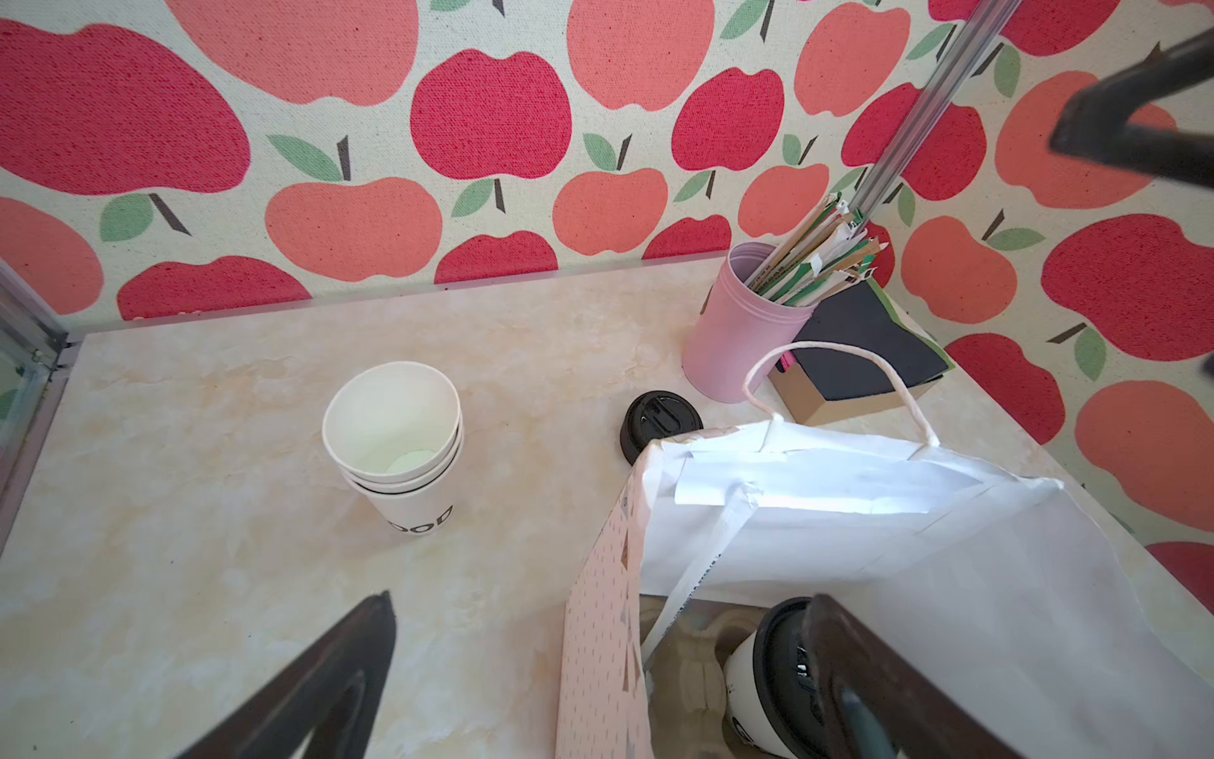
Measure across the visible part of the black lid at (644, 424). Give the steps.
Actual size ~ 8.6 cm
Edge pixels: (620, 437), (689, 403)
Apparent size = sqrt((689 - 620)**2 + (437 - 403)**2) = 77 px
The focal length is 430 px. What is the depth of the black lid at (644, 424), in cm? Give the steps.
Distance = focal length * actual size / apparent size = 430 * 8.6 / 77 = 48.0 cm
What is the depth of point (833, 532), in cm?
25.3
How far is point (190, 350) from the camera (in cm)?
45.9
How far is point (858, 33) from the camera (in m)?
0.589
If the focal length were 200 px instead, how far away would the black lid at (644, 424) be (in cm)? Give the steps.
Distance = focal length * actual size / apparent size = 200 * 8.6 / 77 = 22.3 cm
